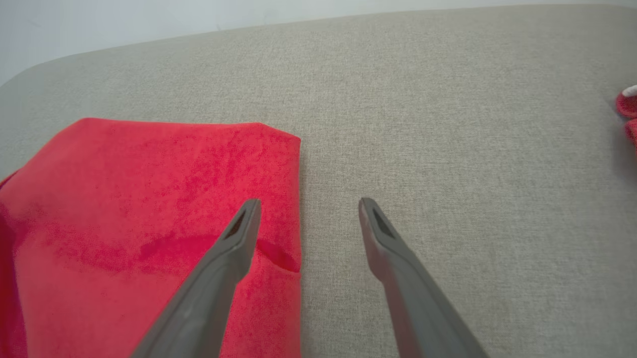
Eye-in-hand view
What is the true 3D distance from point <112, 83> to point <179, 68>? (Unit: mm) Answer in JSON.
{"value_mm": 89}

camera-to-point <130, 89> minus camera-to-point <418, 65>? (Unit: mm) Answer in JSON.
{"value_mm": 45}

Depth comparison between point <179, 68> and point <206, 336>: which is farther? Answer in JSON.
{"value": "point <179, 68>"}

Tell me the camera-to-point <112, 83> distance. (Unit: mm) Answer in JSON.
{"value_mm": 290}

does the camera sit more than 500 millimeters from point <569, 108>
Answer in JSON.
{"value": false}

